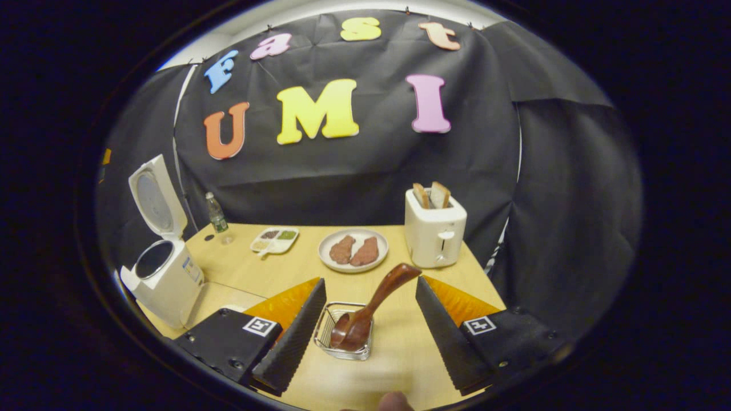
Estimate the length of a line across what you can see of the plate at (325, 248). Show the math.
Actual span: about 19.9 cm
Edge pixels: (318, 250), (388, 250)
Apparent span = 388 - 318 = 70 px
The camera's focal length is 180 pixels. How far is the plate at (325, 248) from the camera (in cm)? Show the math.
Depth = focal length * actual span / apparent span = 180 * 19.9 / 70 = 51.2 cm
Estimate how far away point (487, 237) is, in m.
0.804
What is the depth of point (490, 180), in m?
0.703
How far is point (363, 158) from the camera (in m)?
0.706
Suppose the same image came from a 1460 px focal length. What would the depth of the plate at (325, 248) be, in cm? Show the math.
Depth = focal length * actual span / apparent span = 1460 * 19.9 / 70 = 415.1 cm
